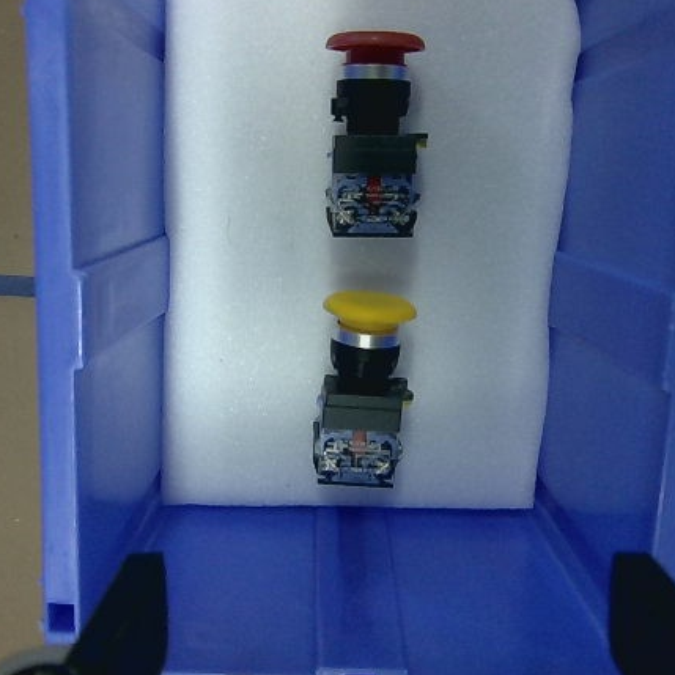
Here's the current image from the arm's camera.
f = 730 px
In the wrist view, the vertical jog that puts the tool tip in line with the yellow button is 40 mm up.
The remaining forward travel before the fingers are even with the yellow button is 138 mm.
